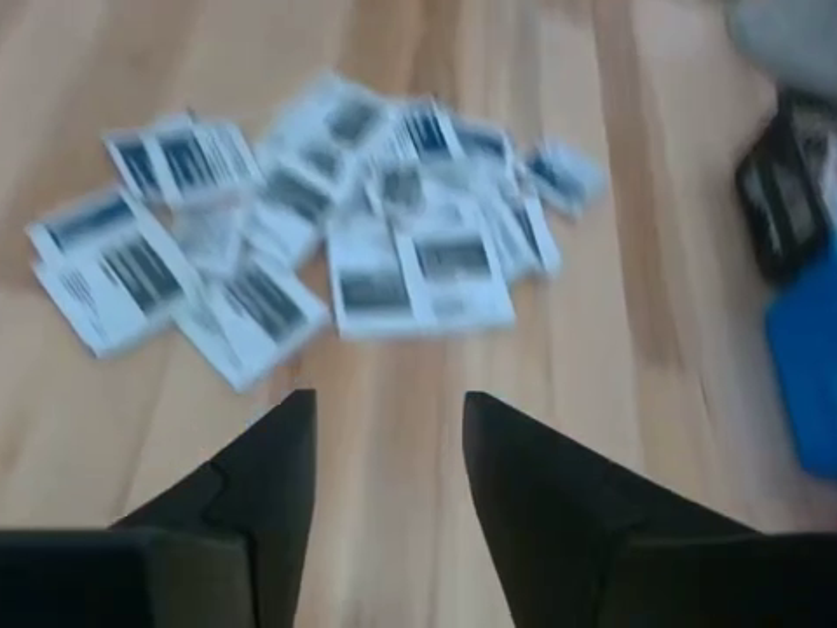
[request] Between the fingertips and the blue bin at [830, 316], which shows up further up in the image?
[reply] the blue bin at [830, 316]
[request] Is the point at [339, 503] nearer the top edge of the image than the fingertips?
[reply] no
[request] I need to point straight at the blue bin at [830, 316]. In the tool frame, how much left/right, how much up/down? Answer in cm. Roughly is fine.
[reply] 22 to the right, 4 down
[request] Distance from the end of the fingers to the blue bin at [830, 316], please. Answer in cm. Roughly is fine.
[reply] 27
